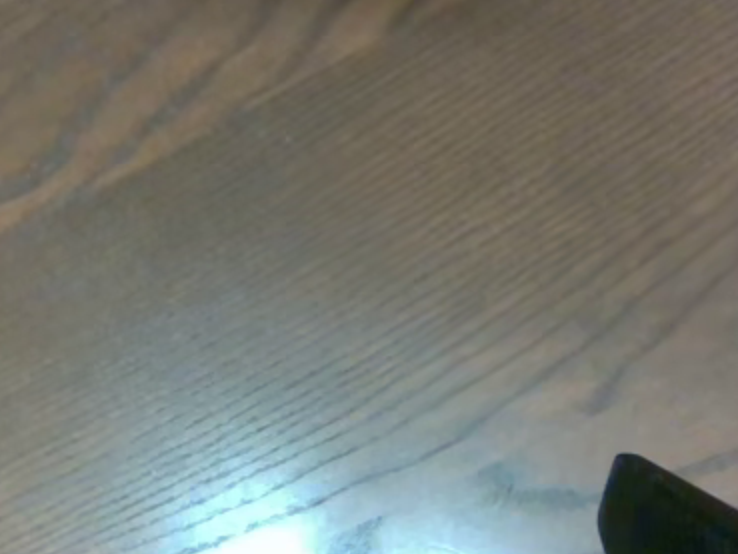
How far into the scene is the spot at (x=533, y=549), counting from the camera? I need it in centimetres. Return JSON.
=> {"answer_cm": 29.1}
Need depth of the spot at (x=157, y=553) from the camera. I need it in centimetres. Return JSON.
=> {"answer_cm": 28.1}
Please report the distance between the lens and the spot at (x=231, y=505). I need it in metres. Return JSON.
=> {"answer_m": 0.280}
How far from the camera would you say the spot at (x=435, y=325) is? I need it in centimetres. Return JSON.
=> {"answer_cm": 27.8}
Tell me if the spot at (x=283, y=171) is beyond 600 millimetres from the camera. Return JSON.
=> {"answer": false}
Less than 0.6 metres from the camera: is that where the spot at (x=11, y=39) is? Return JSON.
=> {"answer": true}
